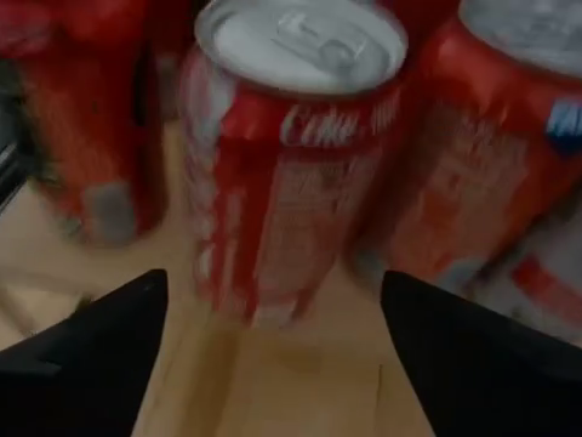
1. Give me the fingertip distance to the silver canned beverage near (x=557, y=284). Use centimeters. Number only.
12.7
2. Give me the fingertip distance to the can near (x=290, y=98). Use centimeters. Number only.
5.3
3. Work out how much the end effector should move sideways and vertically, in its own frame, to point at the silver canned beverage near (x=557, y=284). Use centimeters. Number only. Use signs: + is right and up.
11.8, -2.2
